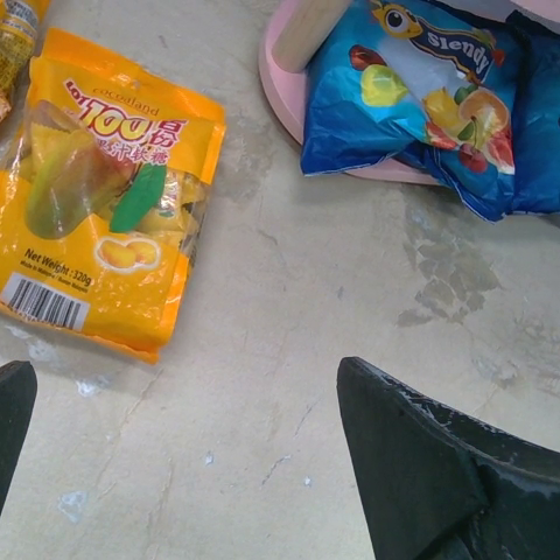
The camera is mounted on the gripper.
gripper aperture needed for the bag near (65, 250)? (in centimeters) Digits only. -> 10.9
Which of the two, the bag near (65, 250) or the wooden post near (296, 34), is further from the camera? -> wooden post
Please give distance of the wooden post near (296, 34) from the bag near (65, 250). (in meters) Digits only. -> 0.231
